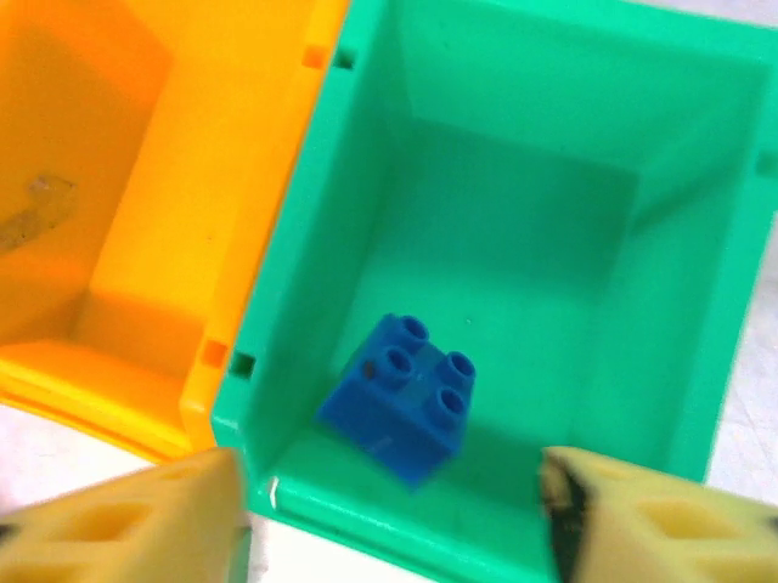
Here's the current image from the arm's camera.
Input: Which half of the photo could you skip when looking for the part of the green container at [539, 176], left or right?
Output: left
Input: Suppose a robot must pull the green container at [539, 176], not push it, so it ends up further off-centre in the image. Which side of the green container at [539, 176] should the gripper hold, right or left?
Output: right
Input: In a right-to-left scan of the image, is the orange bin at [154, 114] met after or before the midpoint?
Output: after
